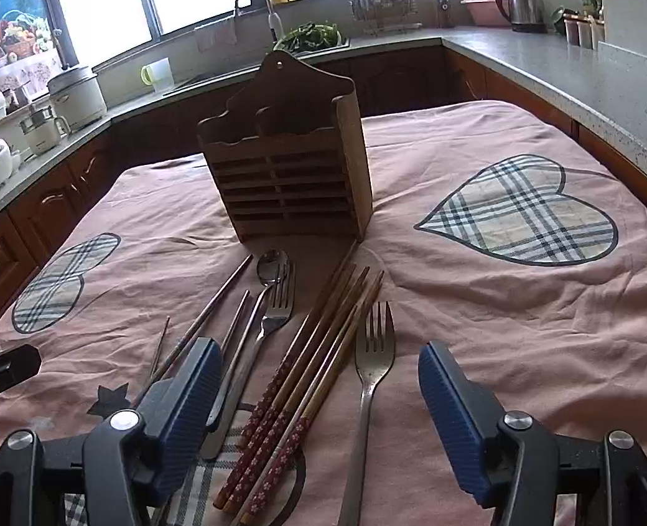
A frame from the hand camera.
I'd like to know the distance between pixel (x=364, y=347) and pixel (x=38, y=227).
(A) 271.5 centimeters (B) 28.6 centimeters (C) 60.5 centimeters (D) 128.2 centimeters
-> D
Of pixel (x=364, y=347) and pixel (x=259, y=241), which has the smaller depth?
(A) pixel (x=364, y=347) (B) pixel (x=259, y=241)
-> A
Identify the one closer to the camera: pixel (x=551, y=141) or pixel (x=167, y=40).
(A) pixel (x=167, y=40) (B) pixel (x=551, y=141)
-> B
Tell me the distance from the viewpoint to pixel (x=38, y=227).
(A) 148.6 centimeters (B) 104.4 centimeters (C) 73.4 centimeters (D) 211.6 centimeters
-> B
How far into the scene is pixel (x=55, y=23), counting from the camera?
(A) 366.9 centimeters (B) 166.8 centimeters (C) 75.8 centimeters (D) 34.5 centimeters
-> B
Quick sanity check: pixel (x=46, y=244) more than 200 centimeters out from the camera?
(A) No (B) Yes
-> A
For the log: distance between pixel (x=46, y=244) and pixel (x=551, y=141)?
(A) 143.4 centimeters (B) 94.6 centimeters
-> A
